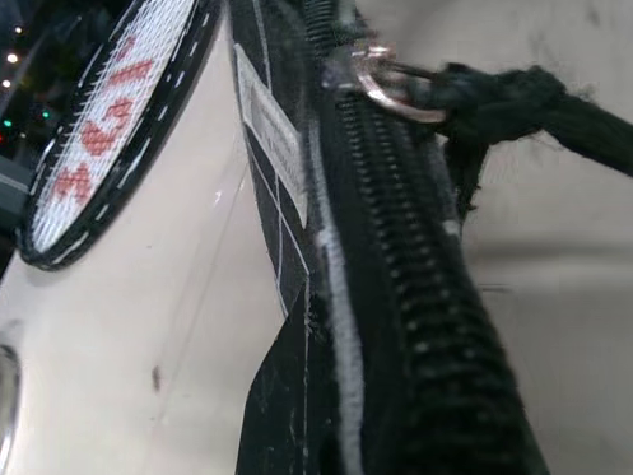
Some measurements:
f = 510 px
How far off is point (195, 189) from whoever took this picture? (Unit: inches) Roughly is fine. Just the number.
12
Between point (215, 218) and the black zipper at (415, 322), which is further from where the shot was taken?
point (215, 218)
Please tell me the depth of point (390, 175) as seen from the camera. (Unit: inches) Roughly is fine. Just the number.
3
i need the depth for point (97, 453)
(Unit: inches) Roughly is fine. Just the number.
10
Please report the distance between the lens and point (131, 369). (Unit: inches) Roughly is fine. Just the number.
10
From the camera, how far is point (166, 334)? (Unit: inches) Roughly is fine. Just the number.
10
